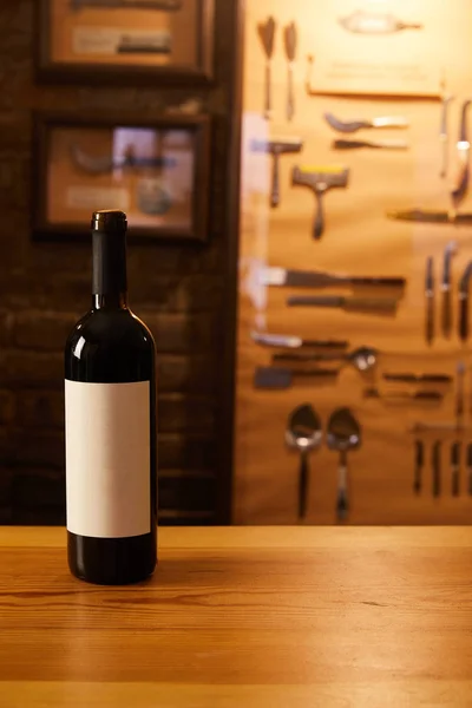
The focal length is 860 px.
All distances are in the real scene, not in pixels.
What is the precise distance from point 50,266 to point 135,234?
235 mm

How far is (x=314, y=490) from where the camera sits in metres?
2.20

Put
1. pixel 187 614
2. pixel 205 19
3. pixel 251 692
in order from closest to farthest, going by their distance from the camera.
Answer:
pixel 251 692 < pixel 187 614 < pixel 205 19

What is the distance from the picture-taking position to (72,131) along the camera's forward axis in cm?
217

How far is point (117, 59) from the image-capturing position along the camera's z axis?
84.7 inches

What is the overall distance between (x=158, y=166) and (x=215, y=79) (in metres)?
0.26

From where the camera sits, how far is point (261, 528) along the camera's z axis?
3.43 ft

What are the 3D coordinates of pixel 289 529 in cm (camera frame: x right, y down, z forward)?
(7, 21, 104)

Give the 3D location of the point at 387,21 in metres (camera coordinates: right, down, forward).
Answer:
(0.38, -0.83, 2.15)

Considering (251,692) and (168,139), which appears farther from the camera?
(168,139)

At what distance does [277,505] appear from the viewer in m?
2.19

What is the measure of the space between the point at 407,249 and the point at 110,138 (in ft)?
2.65

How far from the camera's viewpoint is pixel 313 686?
63 cm

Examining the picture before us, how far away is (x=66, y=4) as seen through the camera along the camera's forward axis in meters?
2.15

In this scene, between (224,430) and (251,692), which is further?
(224,430)

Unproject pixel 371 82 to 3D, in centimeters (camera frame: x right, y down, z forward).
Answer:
(34, -68, 215)

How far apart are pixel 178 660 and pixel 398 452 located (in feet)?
5.26

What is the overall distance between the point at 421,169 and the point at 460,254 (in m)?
0.24

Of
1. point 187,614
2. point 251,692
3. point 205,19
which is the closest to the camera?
point 251,692

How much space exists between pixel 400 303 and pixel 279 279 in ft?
1.04

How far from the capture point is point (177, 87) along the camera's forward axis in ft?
7.09

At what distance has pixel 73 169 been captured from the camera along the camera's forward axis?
86.3 inches
